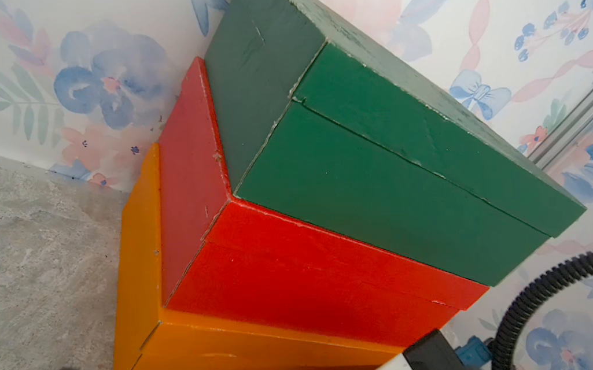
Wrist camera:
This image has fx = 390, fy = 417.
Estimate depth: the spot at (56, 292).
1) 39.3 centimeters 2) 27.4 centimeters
1) 39.3 centimeters
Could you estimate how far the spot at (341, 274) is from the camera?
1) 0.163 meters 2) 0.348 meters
2) 0.348 meters
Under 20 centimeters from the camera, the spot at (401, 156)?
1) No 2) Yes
1) No
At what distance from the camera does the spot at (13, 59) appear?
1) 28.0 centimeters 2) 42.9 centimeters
2) 42.9 centimeters
